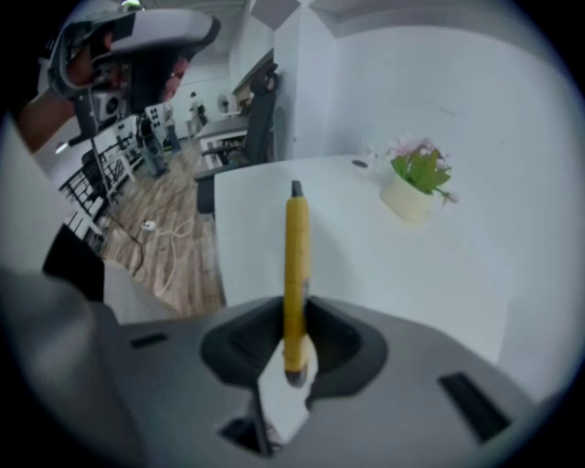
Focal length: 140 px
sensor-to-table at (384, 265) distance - 208 millimetres.
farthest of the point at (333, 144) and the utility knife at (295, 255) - The point at (333, 144).
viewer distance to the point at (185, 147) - 3254 millimetres.
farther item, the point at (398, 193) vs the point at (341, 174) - The point at (341, 174).
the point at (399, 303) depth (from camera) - 165 millimetres.
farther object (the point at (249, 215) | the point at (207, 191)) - The point at (207, 191).
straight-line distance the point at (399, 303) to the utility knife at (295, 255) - 196 millimetres.
